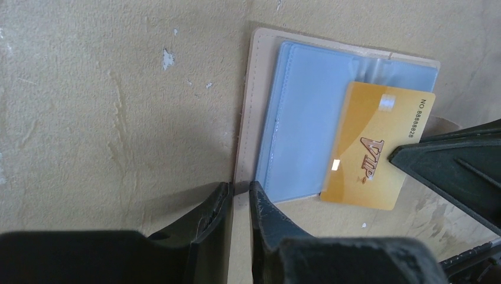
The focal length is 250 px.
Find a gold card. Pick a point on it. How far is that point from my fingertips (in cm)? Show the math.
Where the fingertips would meet: pixel (241, 187), depth ≈ 14.8 cm
Gold card: pixel (385, 115), depth ≈ 15.8 cm
Forward = object depth − fingertip depth = 15.8 − 14.8 = 1.0 cm
Right of the fingertips ≈ 9.0 cm
Down from the fingertips ≈ -4.3 cm
Straight-line distance = √(forward² + right² + down²) = √(1.0² + 9.0² + (-4.3)²) = 10.0 cm
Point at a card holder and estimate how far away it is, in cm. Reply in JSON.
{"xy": [315, 70], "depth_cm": 14.2}
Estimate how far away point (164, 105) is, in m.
0.12
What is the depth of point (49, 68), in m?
0.10
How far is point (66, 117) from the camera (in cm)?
10.7
